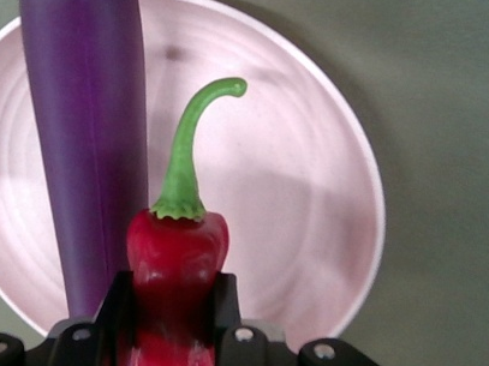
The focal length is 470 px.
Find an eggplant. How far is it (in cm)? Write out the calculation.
Position in the image: (85, 77)
Opposite edges: (33, 104), (144, 91)
Size in the image = √((144 − 33)² + (104 − 91)²) = 112 px
Real size ≈ 3.7 cm
Depth = focal length × real size / size in the image = 470 × 3.7 / 112 = 15.5 cm
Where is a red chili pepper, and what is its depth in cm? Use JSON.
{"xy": [174, 264], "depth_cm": 14.0}
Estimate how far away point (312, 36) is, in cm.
18.4
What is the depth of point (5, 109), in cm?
21.1
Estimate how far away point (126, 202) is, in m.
0.17
